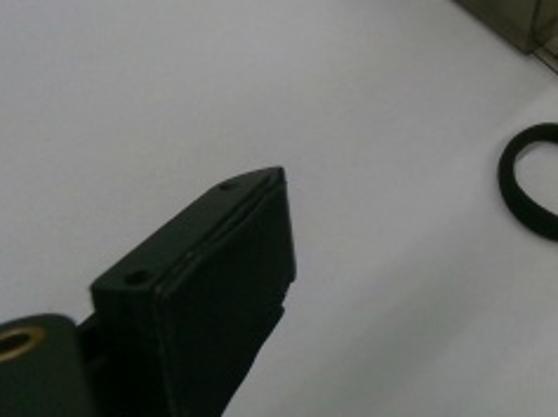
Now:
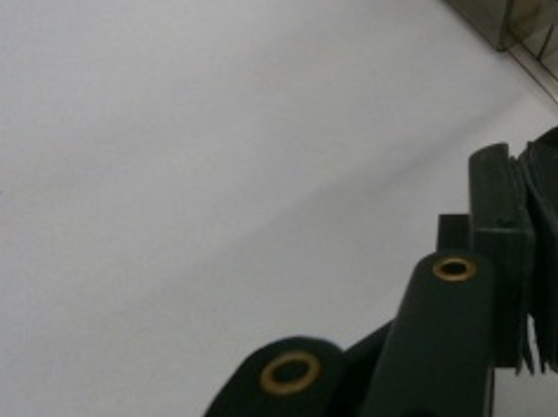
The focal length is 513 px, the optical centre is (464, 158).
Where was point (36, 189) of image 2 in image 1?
[177, 173]
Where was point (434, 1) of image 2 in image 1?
[468, 19]
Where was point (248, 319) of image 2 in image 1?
[355, 259]
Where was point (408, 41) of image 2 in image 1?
[451, 50]
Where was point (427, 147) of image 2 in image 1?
[477, 128]
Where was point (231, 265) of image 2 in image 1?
[336, 220]
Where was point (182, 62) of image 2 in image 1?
[275, 74]
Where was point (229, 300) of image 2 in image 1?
[338, 246]
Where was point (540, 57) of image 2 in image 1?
out of view
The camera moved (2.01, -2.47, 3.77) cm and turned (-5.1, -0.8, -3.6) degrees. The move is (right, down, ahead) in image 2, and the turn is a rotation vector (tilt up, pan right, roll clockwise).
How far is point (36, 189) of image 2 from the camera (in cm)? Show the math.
Match in image 1: (177, 173)
Lens distortion: small
Without the rotation = (177, 173) rotated by (5.1, 0.8, 3.6) degrees = (187, 110)
Disparity in x = 187 − 36 = 151 px
Pixels from centre = 187 − 464 = -277 px
Depth = (focal length × move right − pixels from centre × move ahead) ÷ disparity = (513 × 2.01 − (-277) × 3.77) ÷ 151 = (1031.13 − (-1044.29)) ÷ 151 = 2075.42 ÷ 151 = 13.7 cm
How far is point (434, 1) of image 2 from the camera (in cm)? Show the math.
Match in image 1: (468, 19)
Lens distortion: small
Without the rotation = (468, 19) rotated by (5.1, 0.8, 3.6) degrees = (486, -31)
Disparity in x = 486 − 434 = 52 px
Pixels from centre = 486 − 464 = 22 px
Depth = (focal length × move right − pixels from centre × move ahead) ÷ disparity = (513 × 2.01 − 22 × 3.77) ÷ 52 = (1031.13 − 82.94) ÷ 52 = 948.19 ÷ 52 = 18.2 cm
